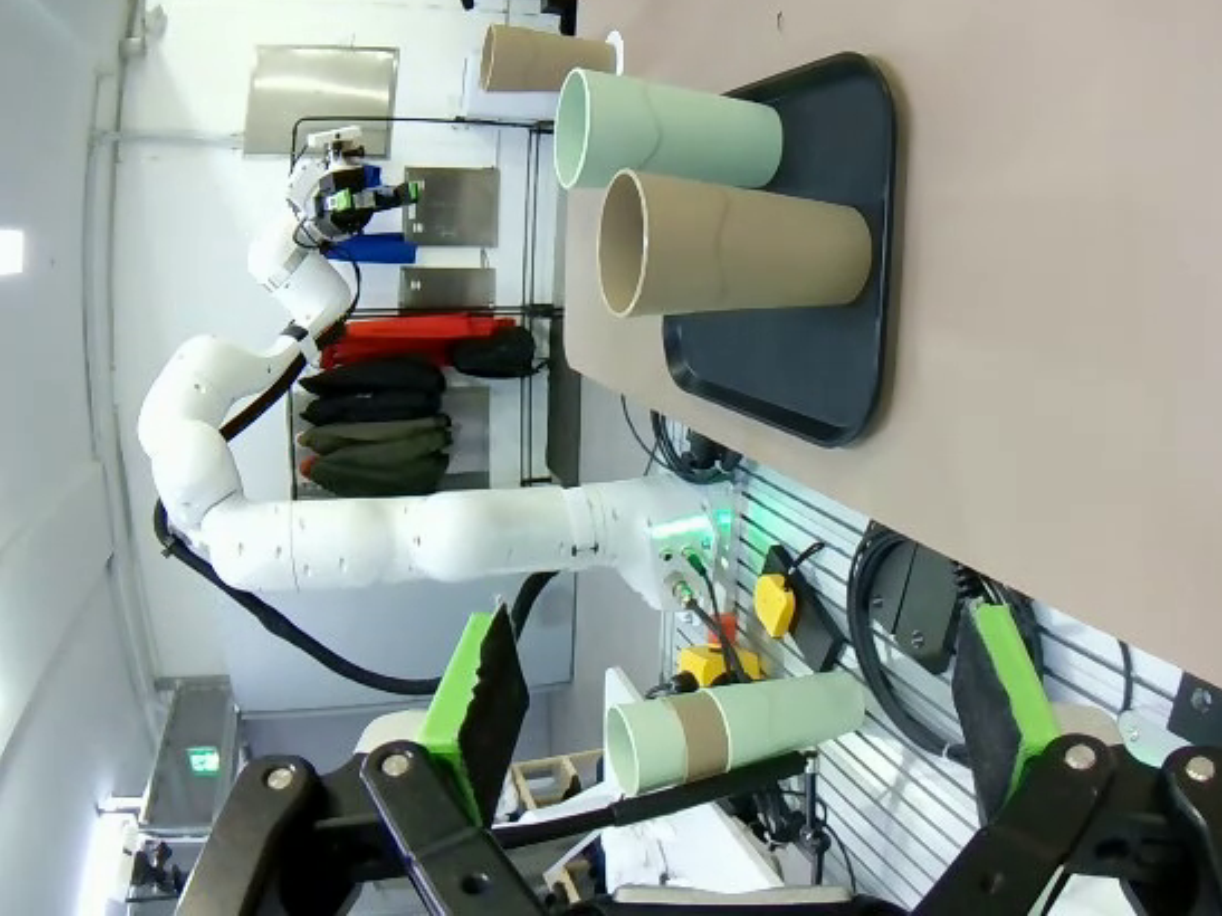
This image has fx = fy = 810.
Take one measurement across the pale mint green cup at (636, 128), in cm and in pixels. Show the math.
Real span ≈ 17.1 cm
Edge pixels: (555, 128), (780, 128)
Apparent span = 780 − 555 = 225 px
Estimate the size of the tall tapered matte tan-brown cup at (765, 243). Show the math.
Real span ≈ 17.0 cm
Edge pixels: (599, 243), (870, 243)
Apparent span = 870 − 599 = 271 px
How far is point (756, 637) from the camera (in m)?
0.951
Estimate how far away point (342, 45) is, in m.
3.768
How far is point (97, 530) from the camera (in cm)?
323.6
